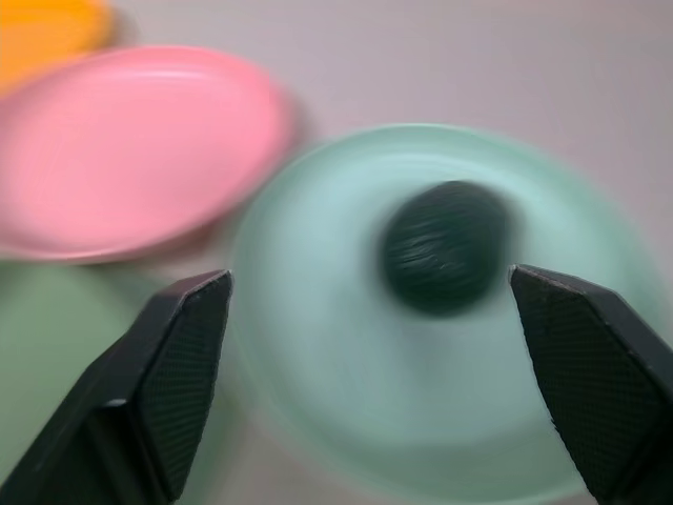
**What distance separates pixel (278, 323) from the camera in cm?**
18.6 cm

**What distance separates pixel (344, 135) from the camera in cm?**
26.6 cm

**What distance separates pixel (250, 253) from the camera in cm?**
20.5 cm

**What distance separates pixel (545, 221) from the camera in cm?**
21.7 cm

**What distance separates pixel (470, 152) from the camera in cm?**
24.3 cm

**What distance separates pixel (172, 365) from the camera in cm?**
6.7 cm

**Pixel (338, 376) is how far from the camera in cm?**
17.1 cm

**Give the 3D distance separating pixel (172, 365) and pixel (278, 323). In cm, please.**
12.0 cm

